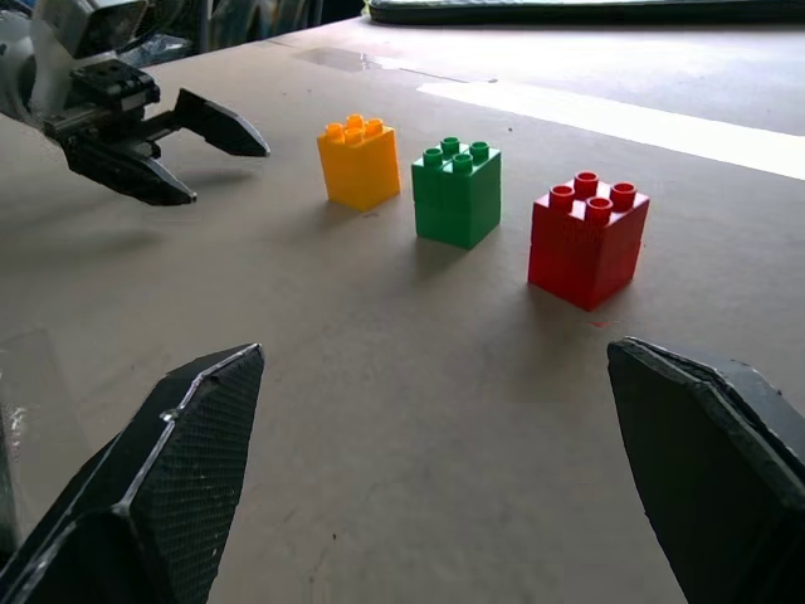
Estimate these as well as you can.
Do you know how wide the red cube @ 586,238 is in cm? Round it.

4 cm.

